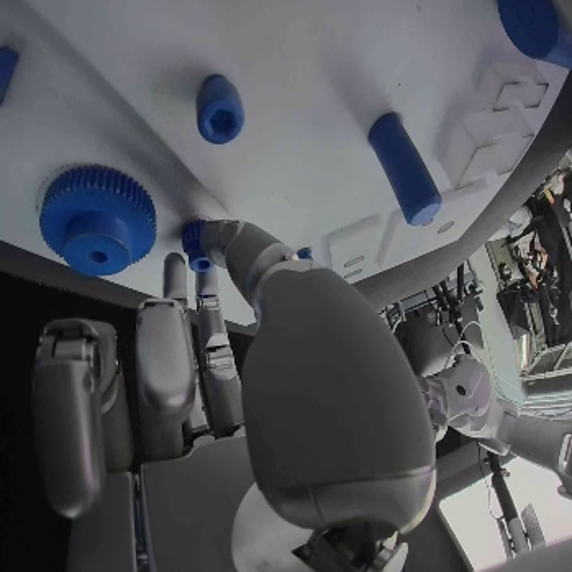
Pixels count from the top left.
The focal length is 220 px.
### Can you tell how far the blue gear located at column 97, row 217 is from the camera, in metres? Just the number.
0.072

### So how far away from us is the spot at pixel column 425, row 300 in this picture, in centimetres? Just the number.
136.9

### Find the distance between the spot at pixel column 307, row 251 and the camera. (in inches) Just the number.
7.6

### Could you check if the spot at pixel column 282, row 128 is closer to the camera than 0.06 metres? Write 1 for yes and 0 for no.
0

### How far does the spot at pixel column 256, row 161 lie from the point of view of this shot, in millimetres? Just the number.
88

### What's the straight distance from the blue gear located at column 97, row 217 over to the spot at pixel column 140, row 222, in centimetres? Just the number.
2.1

